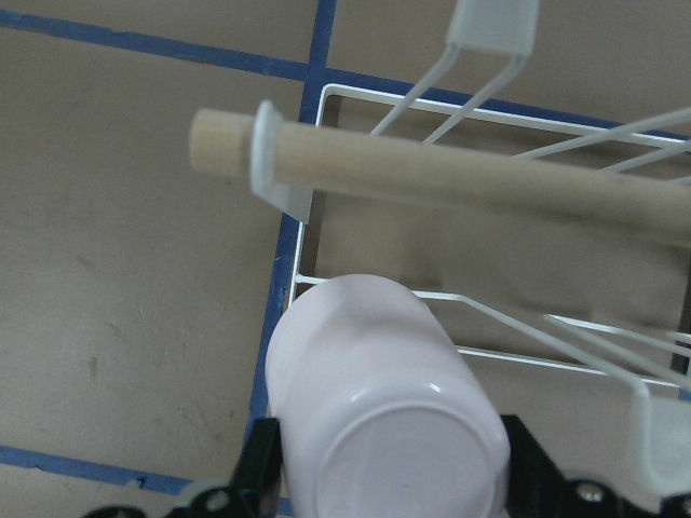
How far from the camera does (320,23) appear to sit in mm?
274

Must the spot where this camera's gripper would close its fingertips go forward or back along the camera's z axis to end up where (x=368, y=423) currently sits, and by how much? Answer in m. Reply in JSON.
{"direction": "back", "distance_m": 0.040}

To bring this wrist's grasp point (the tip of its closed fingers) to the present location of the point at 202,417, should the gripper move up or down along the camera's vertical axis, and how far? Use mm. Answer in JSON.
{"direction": "down", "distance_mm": 30}

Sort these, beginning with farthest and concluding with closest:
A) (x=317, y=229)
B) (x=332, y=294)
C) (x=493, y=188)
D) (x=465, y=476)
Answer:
1. (x=317, y=229)
2. (x=332, y=294)
3. (x=465, y=476)
4. (x=493, y=188)

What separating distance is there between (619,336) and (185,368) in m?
0.240

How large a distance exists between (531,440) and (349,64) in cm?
21.5

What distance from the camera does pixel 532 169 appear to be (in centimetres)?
10.3

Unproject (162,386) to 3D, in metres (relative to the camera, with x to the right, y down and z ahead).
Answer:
(-0.102, 0.071, 0.277)

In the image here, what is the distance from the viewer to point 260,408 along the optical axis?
10.94 inches

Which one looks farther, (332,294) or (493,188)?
(332,294)

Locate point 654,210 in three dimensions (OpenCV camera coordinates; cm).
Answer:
(6.3, -1.0, 10.2)

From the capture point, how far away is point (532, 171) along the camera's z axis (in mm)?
103

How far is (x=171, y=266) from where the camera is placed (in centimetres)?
27.6

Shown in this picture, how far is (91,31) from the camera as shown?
274 mm

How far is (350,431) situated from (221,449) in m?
0.184

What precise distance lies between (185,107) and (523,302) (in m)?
0.214

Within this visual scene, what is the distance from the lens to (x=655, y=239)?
0.347 ft

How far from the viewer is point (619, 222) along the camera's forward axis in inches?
4.07

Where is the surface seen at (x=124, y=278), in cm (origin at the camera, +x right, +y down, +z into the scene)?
(-12.3, 1.1, 27.6)

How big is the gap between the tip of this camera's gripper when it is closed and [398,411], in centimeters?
4.5

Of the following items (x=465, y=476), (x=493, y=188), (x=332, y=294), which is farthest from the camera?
(x=332, y=294)

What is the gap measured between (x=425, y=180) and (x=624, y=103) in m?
0.231

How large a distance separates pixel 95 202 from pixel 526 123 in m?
0.239

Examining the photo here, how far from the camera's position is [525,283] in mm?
277

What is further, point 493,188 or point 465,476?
point 465,476

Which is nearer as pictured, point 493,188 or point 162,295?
point 493,188

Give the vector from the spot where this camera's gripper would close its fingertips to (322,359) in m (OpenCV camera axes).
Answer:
(-0.019, -0.028, -0.015)
